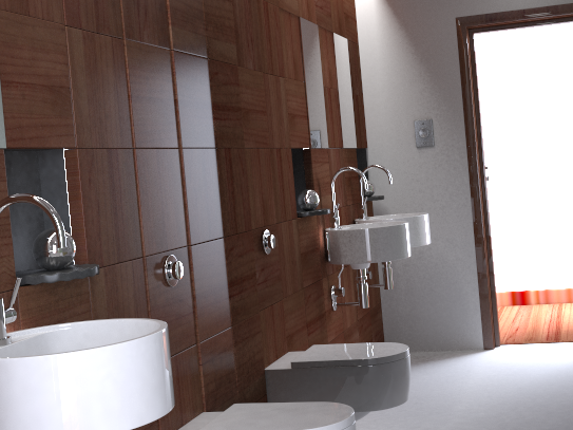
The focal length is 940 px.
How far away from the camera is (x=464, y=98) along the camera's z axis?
121 inches

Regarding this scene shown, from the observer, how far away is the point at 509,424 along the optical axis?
10.1 feet

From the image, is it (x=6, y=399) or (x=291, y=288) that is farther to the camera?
(x=291, y=288)

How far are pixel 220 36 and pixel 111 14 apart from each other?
0.68 metres

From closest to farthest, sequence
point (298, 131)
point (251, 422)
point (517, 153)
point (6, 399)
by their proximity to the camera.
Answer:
point (6, 399), point (251, 422), point (517, 153), point (298, 131)

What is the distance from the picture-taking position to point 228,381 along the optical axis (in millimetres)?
3298

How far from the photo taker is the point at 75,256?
8.15 feet

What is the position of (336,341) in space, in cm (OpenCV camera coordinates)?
(17, 44, 326)

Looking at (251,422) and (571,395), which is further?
(571,395)

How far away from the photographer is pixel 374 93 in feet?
10.3

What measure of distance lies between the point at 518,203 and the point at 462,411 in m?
0.73

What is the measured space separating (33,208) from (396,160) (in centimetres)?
124

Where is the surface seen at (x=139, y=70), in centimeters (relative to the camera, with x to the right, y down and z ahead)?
(-44, -43, 282)

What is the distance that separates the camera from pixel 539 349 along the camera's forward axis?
305 centimetres

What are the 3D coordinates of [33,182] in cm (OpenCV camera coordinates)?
(-65, -9, 247)

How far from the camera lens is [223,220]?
132 inches

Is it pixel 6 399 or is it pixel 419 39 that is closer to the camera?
pixel 6 399

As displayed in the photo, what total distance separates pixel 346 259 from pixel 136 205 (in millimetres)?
814

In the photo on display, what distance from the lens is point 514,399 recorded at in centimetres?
308

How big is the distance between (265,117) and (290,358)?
0.85 m

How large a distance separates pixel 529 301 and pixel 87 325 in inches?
60.3

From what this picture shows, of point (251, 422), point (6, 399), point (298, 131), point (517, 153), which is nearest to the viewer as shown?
point (6, 399)

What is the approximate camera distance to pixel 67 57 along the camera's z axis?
244cm
